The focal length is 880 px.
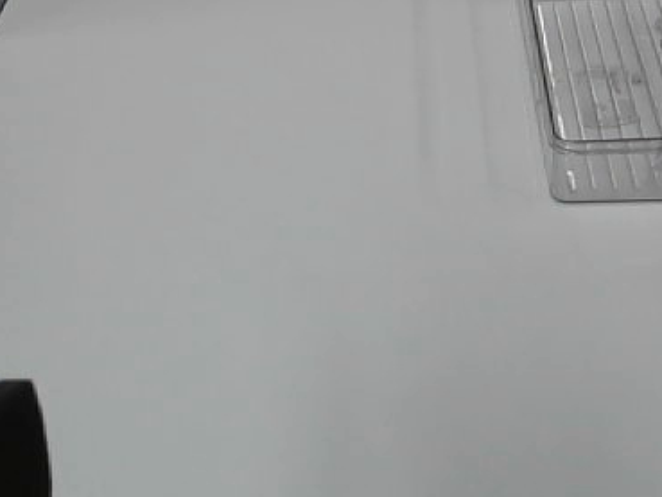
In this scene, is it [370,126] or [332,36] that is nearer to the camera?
[370,126]

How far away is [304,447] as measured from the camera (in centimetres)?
38.9

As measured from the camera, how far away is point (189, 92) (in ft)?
1.76

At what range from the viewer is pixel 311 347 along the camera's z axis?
41.9 cm

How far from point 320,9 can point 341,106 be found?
0.09 meters

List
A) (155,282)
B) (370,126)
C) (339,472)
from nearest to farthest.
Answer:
(339,472), (155,282), (370,126)

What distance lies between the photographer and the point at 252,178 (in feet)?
1.60

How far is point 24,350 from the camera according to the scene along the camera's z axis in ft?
1.41

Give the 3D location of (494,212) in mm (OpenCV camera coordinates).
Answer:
(86, -19, 461)

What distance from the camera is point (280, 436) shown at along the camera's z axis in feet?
1.29

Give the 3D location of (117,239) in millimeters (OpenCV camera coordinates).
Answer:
(-112, -5, 469)

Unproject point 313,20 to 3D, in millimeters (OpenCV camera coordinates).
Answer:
(-12, -149, 570)

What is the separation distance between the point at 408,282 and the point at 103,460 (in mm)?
161

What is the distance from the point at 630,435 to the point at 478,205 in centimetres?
14.2

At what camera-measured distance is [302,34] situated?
562 millimetres

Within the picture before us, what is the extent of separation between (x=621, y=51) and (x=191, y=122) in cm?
26.4

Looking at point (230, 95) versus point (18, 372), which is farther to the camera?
point (230, 95)

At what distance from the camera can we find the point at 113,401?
1.346 feet

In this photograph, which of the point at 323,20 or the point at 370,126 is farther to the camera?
the point at 323,20

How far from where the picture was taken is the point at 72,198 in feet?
1.60

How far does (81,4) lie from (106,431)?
323 millimetres

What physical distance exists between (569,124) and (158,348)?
257 mm

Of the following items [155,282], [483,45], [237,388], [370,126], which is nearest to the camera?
[237,388]
